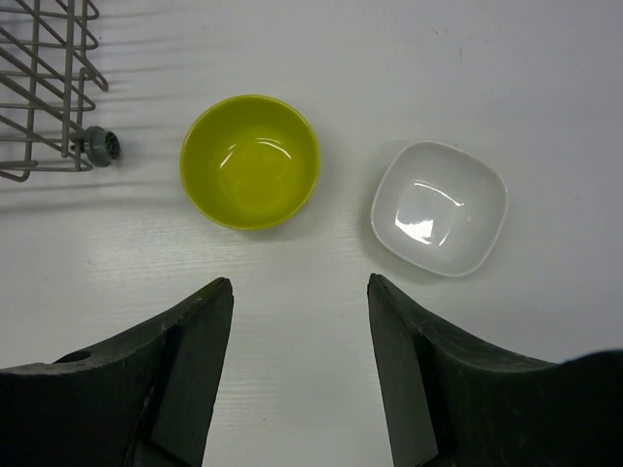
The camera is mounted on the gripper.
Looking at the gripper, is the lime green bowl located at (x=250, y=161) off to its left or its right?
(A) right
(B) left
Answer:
B
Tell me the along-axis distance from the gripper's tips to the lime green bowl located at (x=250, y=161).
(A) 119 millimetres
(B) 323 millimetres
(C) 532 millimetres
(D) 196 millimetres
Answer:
D
